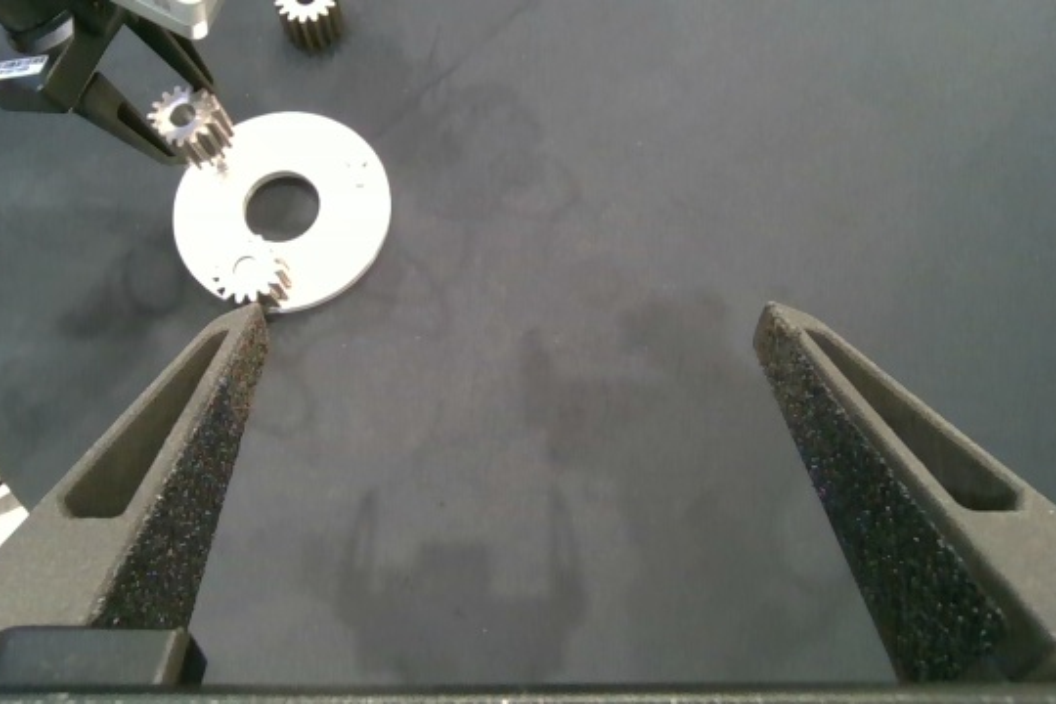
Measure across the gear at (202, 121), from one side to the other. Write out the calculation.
Actual size ~ 3.3 cm
Opposite edges: (179, 147), (219, 104)
Size in the image = sqrt((219 - 179)**2 + (147 - 104)**2) = 59 px
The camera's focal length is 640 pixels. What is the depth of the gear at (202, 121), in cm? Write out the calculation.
Depth = focal length * actual size / size in the image = 640 * 3.3 / 59 = 35.8 cm
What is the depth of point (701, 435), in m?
0.366
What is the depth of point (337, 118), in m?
0.428
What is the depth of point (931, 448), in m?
0.088
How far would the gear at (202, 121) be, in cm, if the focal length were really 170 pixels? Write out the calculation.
Depth = focal length * actual size / size in the image = 170 * 3.3 / 59 = 9.5 cm
